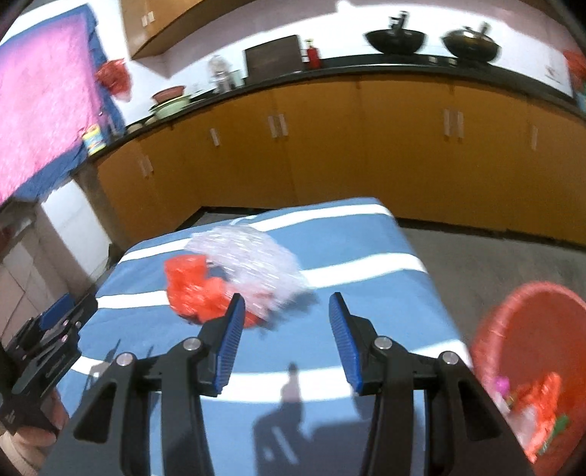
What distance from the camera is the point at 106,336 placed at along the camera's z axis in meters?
0.255

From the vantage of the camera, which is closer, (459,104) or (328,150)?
(459,104)

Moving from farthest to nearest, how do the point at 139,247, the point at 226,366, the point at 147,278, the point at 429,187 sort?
1. the point at 429,187
2. the point at 139,247
3. the point at 147,278
4. the point at 226,366

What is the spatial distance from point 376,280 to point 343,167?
84.4cm

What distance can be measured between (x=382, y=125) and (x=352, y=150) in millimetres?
179

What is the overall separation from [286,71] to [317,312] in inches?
59.14

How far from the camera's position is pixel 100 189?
3.153ft

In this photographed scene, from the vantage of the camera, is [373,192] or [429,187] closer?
[429,187]

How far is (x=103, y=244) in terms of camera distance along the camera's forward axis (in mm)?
1370

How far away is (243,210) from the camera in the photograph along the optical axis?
5.012 ft

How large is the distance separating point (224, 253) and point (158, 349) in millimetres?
157

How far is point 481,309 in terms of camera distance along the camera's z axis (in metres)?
0.635

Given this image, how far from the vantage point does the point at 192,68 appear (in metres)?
1.462

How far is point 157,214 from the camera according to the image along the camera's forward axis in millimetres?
1266

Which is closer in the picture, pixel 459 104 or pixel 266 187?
pixel 459 104

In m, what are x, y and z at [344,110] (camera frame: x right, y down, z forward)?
(0.211, -0.520, 0.840)

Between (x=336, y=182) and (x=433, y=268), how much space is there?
0.590 m

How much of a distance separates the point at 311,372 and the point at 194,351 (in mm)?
156

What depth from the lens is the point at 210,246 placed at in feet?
0.813

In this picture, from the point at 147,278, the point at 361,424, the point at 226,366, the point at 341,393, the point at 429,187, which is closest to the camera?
the point at 226,366

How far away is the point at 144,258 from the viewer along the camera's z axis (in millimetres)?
403

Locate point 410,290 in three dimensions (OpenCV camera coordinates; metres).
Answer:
(0.132, 0.058, 0.235)

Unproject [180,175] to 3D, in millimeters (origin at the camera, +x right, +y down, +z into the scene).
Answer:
(-732, -413, 1367)
